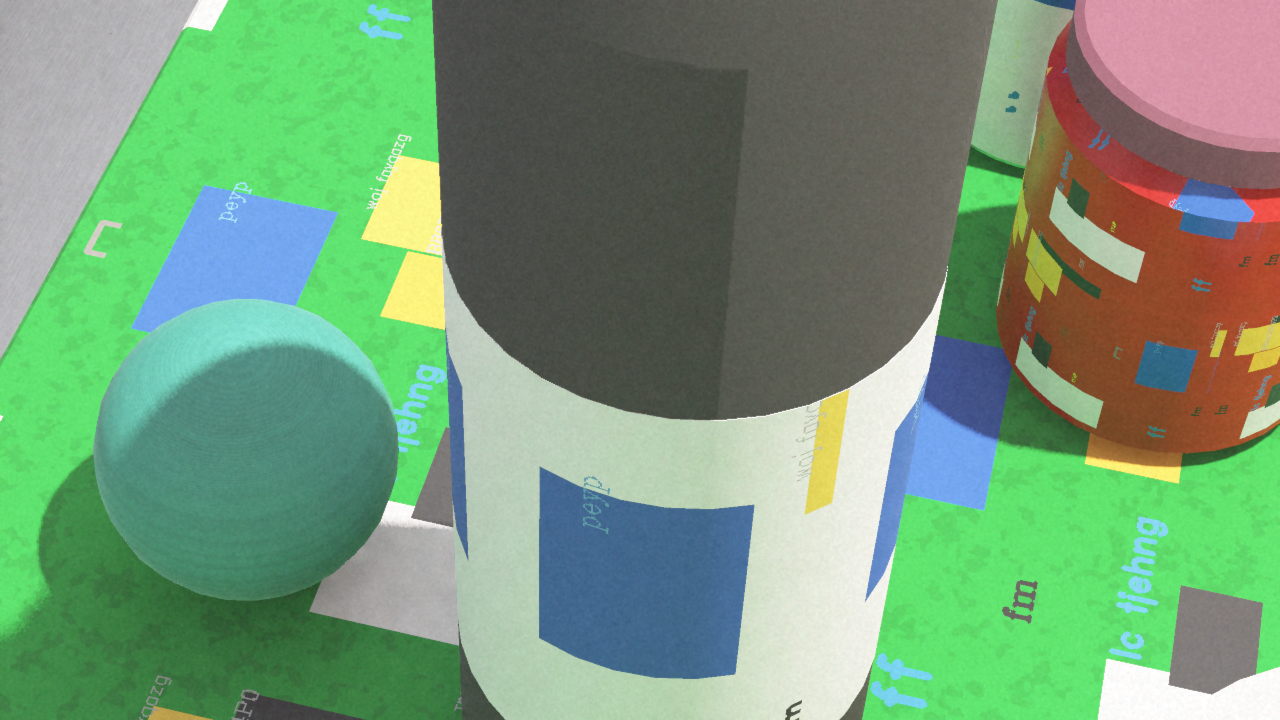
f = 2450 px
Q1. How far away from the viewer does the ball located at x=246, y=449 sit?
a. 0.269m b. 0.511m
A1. b. 0.511m

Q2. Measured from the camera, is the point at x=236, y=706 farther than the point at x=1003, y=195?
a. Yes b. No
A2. b. No

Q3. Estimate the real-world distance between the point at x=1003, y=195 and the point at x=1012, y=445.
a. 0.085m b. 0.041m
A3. a. 0.085m

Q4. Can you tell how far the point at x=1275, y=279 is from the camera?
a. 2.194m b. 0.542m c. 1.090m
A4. b. 0.542m

